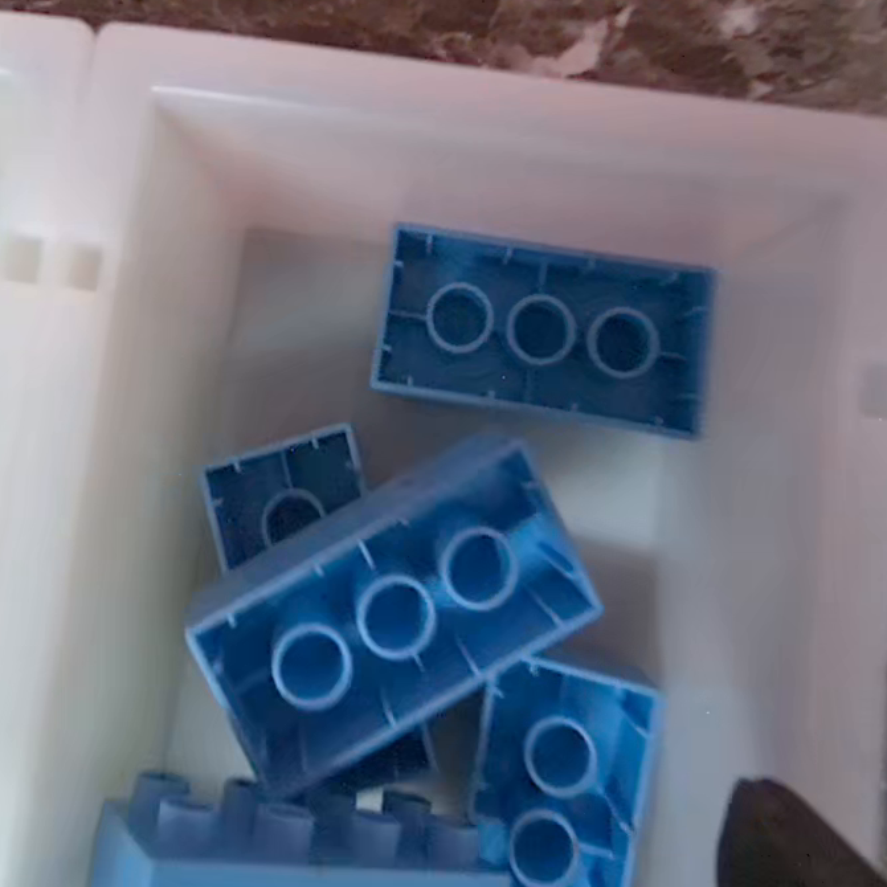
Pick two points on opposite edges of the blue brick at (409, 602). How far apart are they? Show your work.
Real size ~ 6.7 cm
Edges: (224, 707), (558, 519)
Size in pixels = sqrt((558 - 224)**2 + (707 - 519)**2) = 383 px
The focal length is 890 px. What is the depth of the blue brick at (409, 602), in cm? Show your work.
Depth = focal length * real size / size in pixels = 890 * 6.7 / 383 = 15.6 cm
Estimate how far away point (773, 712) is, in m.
0.123
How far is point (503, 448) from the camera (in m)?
0.168
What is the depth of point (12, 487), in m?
0.126
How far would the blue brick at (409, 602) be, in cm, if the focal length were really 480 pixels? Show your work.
Depth = focal length * real size / size in pixels = 480 * 6.7 / 383 = 8.4 cm
